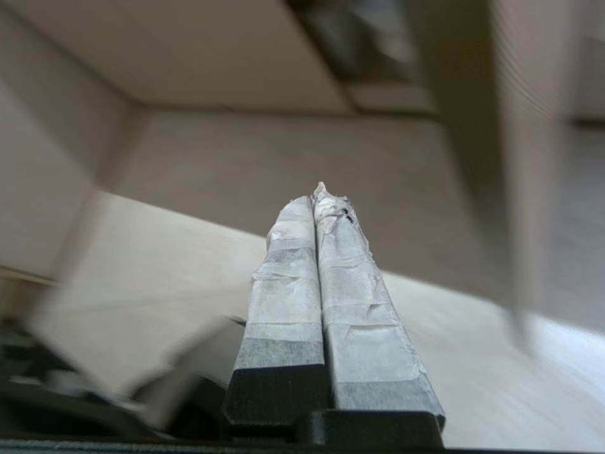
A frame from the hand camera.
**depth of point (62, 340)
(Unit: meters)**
Point (62, 340) sits about 1.230 m away.

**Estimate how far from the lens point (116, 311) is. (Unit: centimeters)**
The camera is 116.4 cm from point (116, 311).

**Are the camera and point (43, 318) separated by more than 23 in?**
Yes.

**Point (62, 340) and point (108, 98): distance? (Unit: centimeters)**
That's roughly 81.9 cm.

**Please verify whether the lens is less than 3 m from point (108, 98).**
Yes.

